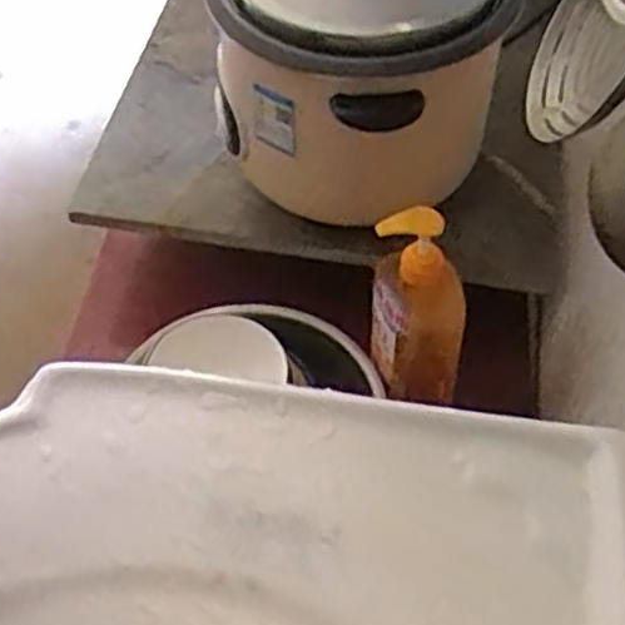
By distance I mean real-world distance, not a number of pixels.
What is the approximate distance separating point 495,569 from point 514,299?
463 mm

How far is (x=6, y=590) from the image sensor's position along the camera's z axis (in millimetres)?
482

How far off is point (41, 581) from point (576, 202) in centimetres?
62.8

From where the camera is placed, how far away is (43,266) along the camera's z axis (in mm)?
1678

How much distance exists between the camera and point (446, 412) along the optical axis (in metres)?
0.53

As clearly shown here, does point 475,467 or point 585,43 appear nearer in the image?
point 475,467

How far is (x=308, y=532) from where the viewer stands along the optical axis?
498 mm

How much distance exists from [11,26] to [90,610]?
8.018ft

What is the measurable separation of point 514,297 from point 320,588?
1.634ft

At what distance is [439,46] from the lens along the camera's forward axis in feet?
2.12

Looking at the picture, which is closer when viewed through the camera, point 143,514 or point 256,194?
point 143,514

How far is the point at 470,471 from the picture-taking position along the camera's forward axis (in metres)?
0.52

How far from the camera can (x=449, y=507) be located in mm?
504

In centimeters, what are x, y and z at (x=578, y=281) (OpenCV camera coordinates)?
(25.0, -3.0, 85.5)

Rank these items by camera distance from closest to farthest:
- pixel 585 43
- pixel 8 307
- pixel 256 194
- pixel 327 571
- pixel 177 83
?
pixel 327 571 → pixel 585 43 → pixel 256 194 → pixel 177 83 → pixel 8 307

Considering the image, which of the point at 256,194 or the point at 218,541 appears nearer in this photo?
the point at 218,541

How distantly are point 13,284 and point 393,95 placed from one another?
1.16m

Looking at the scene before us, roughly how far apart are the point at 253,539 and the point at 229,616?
0.04 m

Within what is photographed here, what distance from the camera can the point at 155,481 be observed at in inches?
20.26

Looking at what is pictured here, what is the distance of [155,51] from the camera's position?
1143mm

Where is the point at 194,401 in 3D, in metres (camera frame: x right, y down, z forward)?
(-0.071, 0.054, 0.539)

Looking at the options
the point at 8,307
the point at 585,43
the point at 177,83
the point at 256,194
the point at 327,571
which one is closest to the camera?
the point at 327,571

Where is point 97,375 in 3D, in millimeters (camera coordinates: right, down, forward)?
(-133, 39, 546)
